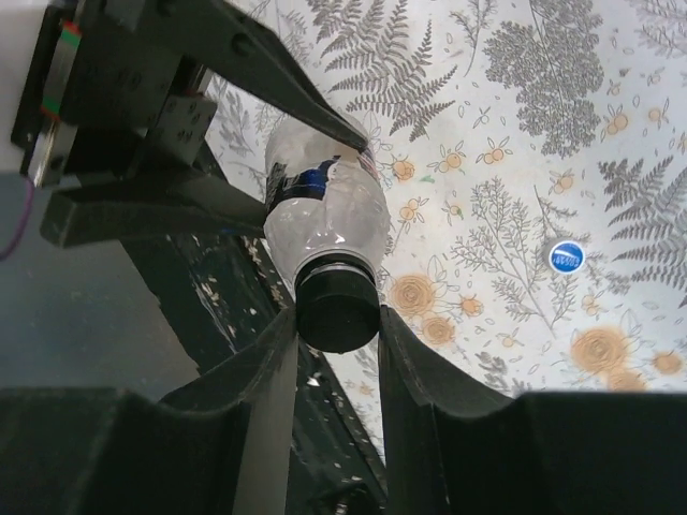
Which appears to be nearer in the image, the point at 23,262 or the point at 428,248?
the point at 428,248

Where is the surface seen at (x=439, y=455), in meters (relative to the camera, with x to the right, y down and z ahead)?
(0.012, 0.024, 0.052)

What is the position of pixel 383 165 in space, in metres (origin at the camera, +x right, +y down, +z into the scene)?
(0.036, -0.087, 0.381)

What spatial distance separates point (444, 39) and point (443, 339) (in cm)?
26.5

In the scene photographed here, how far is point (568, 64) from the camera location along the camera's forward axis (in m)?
0.34

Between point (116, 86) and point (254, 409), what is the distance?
0.450 ft

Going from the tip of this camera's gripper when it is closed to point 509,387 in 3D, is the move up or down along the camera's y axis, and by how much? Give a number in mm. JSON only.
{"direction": "down", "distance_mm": 100}

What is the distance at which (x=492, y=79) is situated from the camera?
348 mm

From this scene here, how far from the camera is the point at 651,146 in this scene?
1.095 ft

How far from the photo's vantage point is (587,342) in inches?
14.73

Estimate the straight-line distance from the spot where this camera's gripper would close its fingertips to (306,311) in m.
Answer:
0.02

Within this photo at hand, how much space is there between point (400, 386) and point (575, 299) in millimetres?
346

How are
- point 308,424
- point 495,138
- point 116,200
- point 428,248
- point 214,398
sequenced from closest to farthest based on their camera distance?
point 214,398 < point 116,200 < point 495,138 < point 428,248 < point 308,424

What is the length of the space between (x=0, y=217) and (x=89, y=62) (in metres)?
0.47

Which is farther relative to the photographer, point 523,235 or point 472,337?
point 472,337

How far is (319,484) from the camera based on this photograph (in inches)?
18.35

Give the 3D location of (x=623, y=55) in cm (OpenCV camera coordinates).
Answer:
(21.8, -16.2, 32.6)

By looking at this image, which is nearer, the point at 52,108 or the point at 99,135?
the point at 52,108

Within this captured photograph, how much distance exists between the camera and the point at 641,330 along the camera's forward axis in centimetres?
36.3

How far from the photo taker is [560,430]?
3.2cm

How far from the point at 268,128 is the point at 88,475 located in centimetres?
39.4

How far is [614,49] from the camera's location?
326 mm

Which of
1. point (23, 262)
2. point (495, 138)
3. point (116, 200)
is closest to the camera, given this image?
point (116, 200)

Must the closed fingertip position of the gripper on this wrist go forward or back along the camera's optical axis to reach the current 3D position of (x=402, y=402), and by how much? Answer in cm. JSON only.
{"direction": "back", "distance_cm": 7.9}

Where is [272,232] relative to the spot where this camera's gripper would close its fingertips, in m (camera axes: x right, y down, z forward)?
(-0.028, -0.031, 0.023)

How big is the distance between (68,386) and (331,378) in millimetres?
336

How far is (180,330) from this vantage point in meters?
0.46
